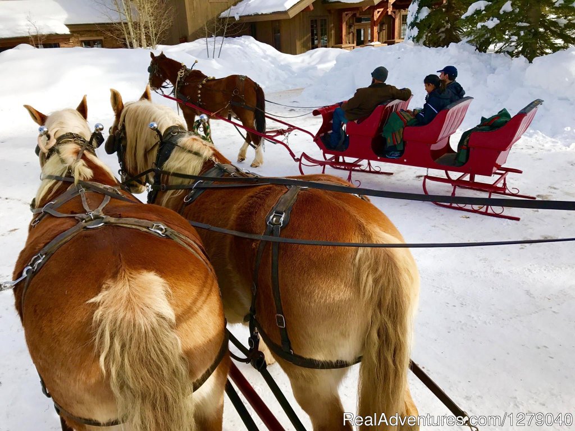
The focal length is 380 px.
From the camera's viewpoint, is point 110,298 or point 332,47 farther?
point 332,47

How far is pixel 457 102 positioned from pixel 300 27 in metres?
17.7

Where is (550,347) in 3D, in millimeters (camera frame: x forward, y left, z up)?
(2912, -1989, -998)

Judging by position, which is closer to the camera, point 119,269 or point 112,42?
point 119,269

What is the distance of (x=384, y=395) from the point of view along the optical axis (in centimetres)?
153

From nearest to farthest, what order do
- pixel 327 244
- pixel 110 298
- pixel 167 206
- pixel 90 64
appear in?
pixel 110 298 → pixel 327 244 → pixel 167 206 → pixel 90 64

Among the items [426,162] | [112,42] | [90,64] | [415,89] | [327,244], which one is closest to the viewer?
[327,244]

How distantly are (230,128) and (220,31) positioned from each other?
1333cm

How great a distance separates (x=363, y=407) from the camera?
160cm

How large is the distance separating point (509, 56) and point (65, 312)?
11.6m

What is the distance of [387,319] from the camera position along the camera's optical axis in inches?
58.4

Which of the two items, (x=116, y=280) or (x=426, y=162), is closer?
(x=116, y=280)

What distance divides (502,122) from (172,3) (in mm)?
19645

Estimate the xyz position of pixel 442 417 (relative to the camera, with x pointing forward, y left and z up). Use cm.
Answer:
(245, -99, -129)

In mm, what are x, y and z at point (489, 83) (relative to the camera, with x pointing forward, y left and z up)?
(9227, -4846, 3161)

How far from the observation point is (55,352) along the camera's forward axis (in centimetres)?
126

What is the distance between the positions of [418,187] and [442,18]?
7928mm

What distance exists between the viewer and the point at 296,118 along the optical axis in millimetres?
9883

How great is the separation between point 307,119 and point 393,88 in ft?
14.6

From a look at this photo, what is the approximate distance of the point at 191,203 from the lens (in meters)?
2.35

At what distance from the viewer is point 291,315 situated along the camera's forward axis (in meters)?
1.60

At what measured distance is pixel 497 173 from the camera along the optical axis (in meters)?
5.30

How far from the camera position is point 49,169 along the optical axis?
2.15 metres
